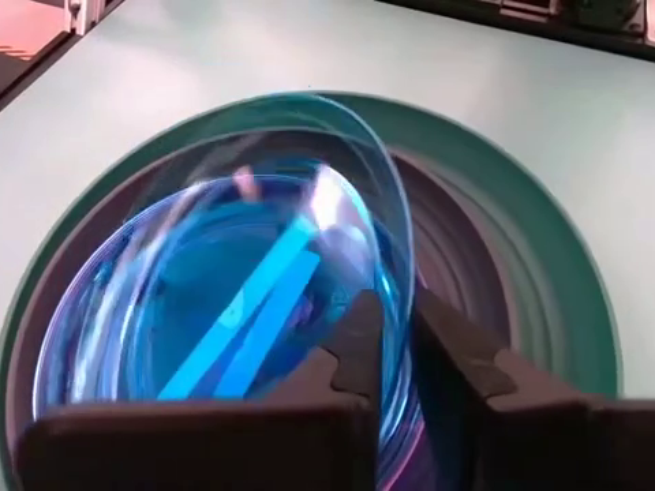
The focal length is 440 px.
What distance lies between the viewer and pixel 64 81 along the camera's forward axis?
343 mm

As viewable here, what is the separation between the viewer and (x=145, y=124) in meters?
0.31

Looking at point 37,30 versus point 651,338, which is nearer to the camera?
point 651,338

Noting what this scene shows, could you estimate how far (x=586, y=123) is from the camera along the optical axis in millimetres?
289

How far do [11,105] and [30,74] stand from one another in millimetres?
36

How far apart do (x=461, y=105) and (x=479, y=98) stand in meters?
0.01

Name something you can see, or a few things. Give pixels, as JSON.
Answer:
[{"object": "large dark green plate", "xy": [557, 295]}, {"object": "top cyan plate", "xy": [236, 307]}]

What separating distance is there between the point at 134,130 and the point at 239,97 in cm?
7.6

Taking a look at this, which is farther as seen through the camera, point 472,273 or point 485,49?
point 485,49

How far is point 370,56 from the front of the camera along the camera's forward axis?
336 mm

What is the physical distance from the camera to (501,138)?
28.6 centimetres

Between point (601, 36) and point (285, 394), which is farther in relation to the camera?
point (601, 36)

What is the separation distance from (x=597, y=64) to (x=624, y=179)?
106mm

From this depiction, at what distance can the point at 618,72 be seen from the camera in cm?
31.1

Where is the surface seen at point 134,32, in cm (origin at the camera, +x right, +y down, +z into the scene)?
(-15.9, -17.6, 37.2)

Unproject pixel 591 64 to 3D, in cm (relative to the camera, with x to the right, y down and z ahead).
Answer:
(19.3, -13.2, 31.7)

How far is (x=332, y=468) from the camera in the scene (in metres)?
0.04

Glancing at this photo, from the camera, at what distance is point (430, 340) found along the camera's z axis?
83mm
